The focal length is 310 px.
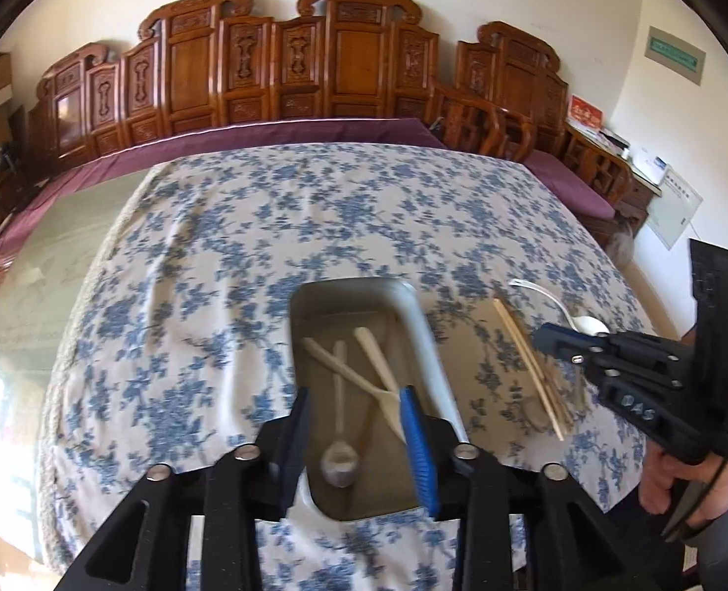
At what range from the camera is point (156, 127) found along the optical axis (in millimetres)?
955

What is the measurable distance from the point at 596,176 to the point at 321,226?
1474 millimetres

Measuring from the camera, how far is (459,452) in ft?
0.258

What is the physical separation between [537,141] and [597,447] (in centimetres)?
161.1

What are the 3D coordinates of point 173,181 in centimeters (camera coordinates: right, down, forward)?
(-38.5, -24.2, 50.2)

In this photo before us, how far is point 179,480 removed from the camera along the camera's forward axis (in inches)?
2.55

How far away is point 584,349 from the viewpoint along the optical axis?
15.5 cm

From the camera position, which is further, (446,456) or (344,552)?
(344,552)

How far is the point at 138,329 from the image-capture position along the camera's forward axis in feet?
0.925

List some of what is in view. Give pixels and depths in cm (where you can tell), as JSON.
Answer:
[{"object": "blue-flowered tablecloth", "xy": [210, 260], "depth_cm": 36.6}, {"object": "metal spoon", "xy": [340, 470], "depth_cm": 21.4}, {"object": "purple cushion", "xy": [269, 131], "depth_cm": 97.9}, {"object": "glass-topped table", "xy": [62, 240]}, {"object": "white spoon", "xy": [591, 324], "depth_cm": 35.4}, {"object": "metal tray", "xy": [413, 306], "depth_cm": 29.4}]

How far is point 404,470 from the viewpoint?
23.0 centimetres

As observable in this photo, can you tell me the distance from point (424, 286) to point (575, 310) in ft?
0.828

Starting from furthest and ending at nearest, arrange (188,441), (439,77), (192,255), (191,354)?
(439,77)
(192,255)
(191,354)
(188,441)

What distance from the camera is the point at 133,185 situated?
496 millimetres

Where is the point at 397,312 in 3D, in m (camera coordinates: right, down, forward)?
(0.036, 0.018, 0.329)

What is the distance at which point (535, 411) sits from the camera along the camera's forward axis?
0.903 feet

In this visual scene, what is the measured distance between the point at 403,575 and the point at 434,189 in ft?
1.913

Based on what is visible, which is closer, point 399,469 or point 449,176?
point 399,469
